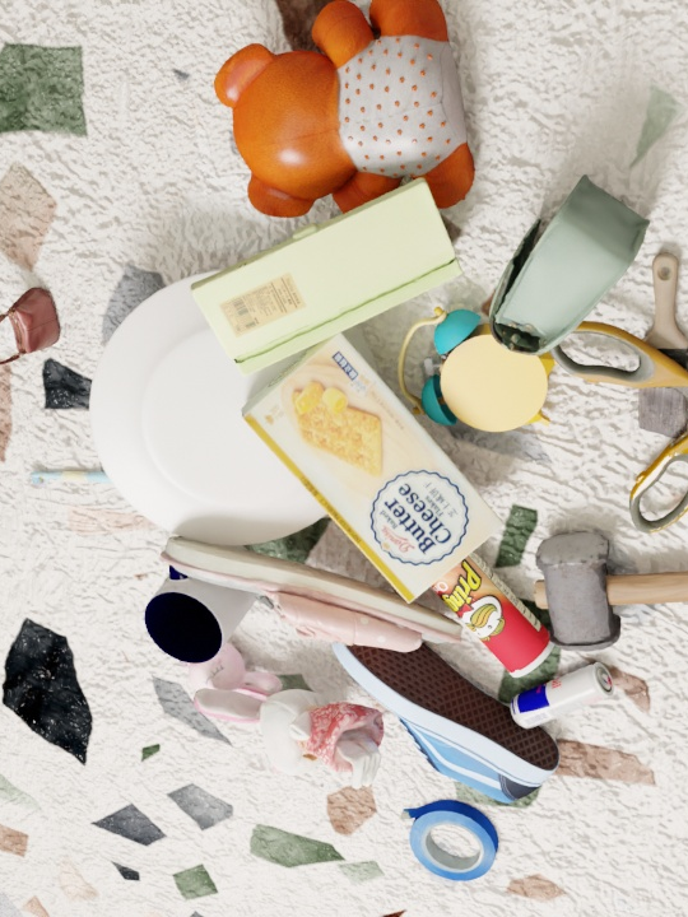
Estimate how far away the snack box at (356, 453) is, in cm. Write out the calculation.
Edges: (286, 368), (458, 566)
Actual size across the view ≈ 21.2 cm
Size in pixels = √((458 − 286)² + (566 − 368)²) = 262 px
Focal length ≈ 1170 px
Distance from the camera = focal length × actual size ÷ size in pixels = 1170 × 21.2 ÷ 262 = 94.7 cm
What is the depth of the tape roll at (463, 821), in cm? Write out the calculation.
Edges: (409, 840), (498, 840)
Actual size across the view ≈ 9.1 cm
Size in pixels = 498 − 409 = 89 px
Distance from the camera = focal length × actual size ÷ size in pixels = 1170 × 9.1 ÷ 89 = 119.6 cm
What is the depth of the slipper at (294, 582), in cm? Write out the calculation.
Edges: (164, 549), (462, 627)
Actual size across the view ≈ 26.9 cm
Size in pixels = √((462 − 164)² + (627 − 549)²) = 308 px
Distance from the camera = focal length × actual size ÷ size in pixels = 1170 × 26.9 ÷ 308 = 102.2 cm
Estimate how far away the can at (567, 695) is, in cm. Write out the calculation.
Edges: (511, 716), (611, 676)
Actual size across the view ≈ 9.7 cm
Size in pixels = √((611 − 511)² + (716 − 676)²) = 108 px
Distance from the camera = focal length × actual size ÷ size in pixels = 1170 × 9.7 ÷ 108 = 105.1 cm
